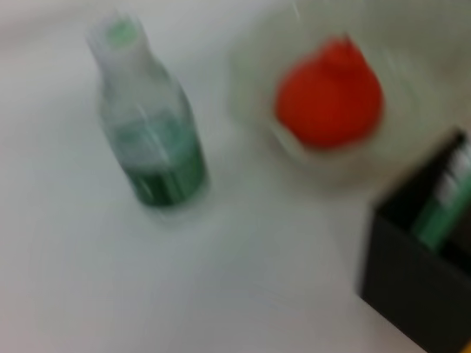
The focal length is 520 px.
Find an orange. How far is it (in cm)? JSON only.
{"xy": [328, 103], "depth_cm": 39.3}
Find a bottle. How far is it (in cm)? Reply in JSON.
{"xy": [148, 133], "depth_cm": 32.9}
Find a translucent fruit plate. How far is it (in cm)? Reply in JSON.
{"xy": [254, 69], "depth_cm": 47.5}
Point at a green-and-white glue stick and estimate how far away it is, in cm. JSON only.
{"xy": [445, 203], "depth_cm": 24.8}
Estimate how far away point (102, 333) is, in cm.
35.1
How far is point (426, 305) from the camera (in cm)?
28.0
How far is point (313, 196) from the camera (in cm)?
39.2
